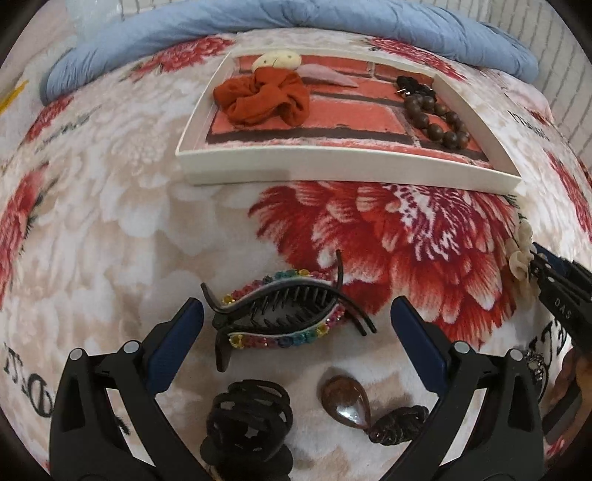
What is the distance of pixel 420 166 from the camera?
147 mm

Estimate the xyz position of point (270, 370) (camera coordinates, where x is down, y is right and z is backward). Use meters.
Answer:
(0.072, -0.014, -0.107)

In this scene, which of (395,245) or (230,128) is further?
(230,128)

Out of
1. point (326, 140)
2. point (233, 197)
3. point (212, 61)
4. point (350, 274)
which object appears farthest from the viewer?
point (212, 61)

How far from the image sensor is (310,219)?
14.8 centimetres

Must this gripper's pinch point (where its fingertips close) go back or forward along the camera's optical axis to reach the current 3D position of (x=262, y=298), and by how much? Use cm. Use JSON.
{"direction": "back", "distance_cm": 2.3}

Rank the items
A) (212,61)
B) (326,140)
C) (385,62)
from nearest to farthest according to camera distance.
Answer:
1. (326,140)
2. (385,62)
3. (212,61)

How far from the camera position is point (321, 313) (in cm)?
10.4

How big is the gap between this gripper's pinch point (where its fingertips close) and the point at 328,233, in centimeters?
4.4

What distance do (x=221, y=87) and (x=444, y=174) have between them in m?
0.21

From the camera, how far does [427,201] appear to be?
16.1cm

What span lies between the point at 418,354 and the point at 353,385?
0.04m

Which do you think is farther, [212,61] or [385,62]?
[212,61]

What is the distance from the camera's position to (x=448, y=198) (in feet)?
0.54

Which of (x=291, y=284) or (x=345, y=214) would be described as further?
(x=345, y=214)

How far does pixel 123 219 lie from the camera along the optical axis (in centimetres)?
14.2

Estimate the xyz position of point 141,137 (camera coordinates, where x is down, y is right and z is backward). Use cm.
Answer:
(-10.5, -16.6, -18.9)

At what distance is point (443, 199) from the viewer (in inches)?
6.44

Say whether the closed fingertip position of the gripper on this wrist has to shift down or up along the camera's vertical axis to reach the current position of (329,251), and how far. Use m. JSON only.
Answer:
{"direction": "up", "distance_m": 0.025}

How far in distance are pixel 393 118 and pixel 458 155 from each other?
0.279ft

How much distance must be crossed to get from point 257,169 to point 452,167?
151 millimetres

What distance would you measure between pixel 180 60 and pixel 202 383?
52.2 centimetres

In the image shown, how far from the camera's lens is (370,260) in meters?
0.14

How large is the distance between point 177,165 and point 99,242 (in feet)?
0.30

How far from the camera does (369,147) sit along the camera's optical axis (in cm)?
18.5

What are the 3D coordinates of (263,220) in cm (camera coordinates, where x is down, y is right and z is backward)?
(-1.0, -2.1, -14.7)

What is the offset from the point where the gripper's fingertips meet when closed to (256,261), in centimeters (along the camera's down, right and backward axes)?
(-1.9, -2.3, -0.5)
